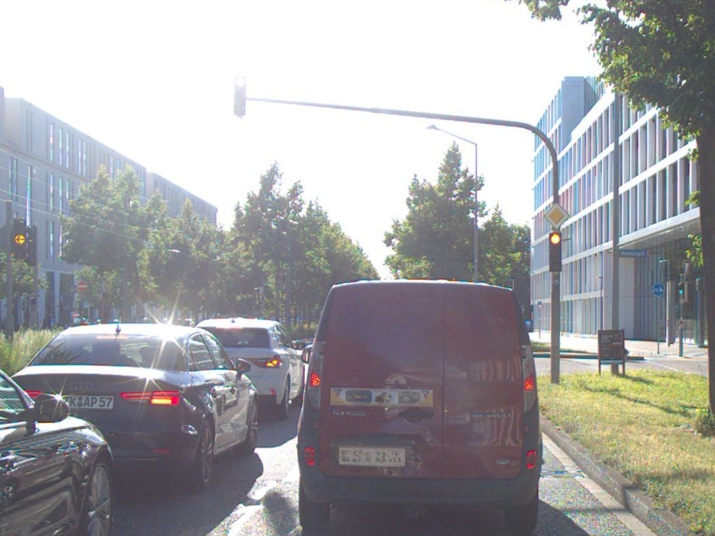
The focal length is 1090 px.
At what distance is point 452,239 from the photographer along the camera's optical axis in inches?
2620

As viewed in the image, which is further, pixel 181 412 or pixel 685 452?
pixel 685 452

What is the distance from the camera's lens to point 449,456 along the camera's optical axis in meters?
7.36

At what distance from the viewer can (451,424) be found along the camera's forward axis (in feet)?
23.8

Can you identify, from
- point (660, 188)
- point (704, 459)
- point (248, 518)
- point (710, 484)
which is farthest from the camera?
point (660, 188)

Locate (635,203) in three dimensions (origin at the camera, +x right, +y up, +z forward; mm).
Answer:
(18710, 4167, 72368)

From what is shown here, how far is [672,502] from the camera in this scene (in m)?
8.43

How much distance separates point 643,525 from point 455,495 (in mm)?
1828

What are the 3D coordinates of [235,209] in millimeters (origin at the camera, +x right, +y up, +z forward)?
(-7798, 3585, 70839)

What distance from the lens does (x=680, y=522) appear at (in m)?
7.65

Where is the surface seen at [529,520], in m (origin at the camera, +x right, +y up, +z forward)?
(1.23, -1.73, 7.68)

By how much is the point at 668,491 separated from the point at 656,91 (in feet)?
22.1

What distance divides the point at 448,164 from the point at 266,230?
1199 centimetres

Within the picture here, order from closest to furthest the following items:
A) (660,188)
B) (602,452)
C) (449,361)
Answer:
(449,361)
(602,452)
(660,188)

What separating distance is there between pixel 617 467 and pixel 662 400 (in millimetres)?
8254

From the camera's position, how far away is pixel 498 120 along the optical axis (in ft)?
77.3

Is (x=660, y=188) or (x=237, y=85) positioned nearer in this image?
(x=237, y=85)

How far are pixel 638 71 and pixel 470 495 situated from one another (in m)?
9.28

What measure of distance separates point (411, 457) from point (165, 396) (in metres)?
2.58

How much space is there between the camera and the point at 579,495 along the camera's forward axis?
9501 mm

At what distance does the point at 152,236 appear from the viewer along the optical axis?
267 ft

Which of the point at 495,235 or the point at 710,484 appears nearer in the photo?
the point at 710,484

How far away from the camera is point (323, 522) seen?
7.76 meters
